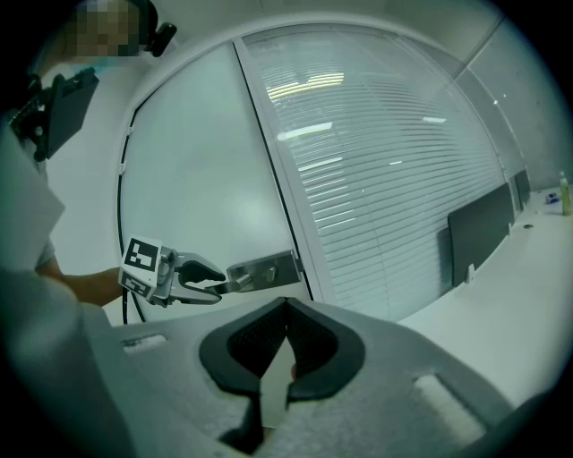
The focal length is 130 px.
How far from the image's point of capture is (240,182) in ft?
1.17

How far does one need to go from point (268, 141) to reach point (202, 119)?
1.059 ft

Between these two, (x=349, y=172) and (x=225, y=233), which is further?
(x=225, y=233)

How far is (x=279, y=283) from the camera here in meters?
0.27

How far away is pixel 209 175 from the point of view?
365 millimetres

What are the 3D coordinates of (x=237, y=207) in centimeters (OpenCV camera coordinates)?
(-14.4, -5.7, 35.6)

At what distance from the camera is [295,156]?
329 mm

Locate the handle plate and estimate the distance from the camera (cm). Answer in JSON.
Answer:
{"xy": [264, 267], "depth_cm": 27.5}

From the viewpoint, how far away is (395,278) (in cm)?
30.1

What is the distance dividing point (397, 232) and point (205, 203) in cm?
55.2

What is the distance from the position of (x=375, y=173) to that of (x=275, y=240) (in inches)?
12.67

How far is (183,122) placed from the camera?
38.0 cm

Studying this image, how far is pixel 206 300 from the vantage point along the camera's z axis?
8.16 inches

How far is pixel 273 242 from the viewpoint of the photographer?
34.7cm

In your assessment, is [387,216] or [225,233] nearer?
[387,216]

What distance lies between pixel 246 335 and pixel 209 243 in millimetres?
372

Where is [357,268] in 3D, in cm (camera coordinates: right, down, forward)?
(17.1, 10.1, 31.3)
